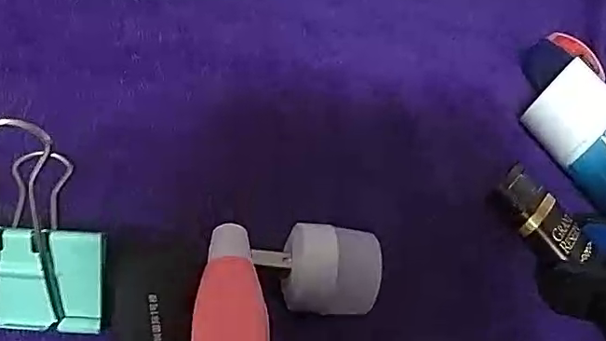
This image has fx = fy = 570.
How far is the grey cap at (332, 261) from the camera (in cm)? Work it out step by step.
Physical span: about 2.2 cm
Endpoints: (326, 315), (337, 226)
Span in the image = sqrt((337 - 326)^2 + (315 - 226)^2) = 90 px
Depth = focal length * physical span / span in the image = 570 * 2.2 / 90 = 13.9 cm
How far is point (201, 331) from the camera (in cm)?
11.5
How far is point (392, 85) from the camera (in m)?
0.199
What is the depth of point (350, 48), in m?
0.204
